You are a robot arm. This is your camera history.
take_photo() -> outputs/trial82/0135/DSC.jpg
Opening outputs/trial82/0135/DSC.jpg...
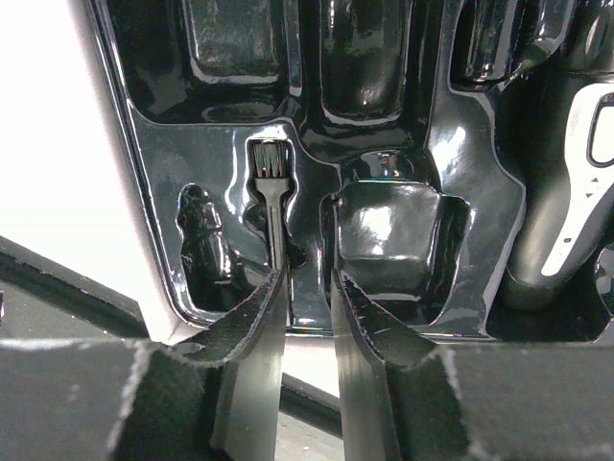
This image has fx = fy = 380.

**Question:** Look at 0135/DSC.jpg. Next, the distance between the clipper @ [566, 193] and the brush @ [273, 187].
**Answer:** 10.5 centimetres

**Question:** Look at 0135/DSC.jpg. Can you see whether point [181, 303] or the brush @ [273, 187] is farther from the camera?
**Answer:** point [181, 303]

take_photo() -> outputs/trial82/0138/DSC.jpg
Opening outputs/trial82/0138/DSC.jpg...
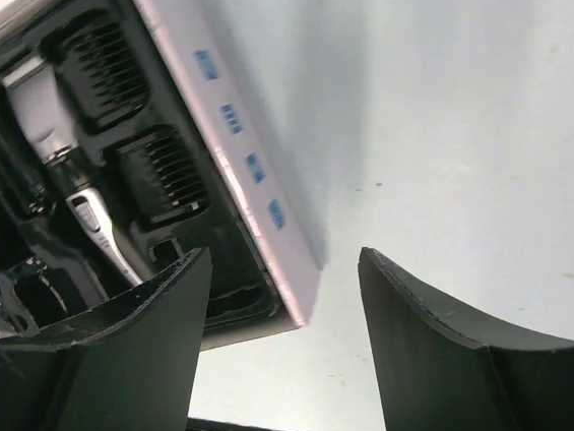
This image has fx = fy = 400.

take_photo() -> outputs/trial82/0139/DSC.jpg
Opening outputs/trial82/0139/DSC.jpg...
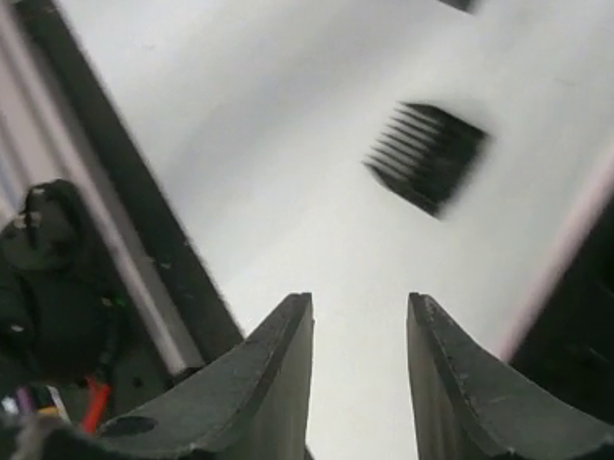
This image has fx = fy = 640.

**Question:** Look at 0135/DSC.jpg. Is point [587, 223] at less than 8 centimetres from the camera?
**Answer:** no

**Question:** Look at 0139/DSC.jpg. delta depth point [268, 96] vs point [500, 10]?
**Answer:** 5.5 centimetres

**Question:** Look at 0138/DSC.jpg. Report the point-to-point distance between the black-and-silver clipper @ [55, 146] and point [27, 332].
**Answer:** 14.5 centimetres

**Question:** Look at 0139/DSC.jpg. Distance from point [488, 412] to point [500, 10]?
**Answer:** 29.7 centimetres

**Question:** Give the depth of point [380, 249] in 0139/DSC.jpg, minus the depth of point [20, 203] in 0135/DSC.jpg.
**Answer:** 11.0 centimetres

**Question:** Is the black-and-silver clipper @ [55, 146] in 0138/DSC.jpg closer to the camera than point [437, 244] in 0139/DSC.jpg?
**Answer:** yes

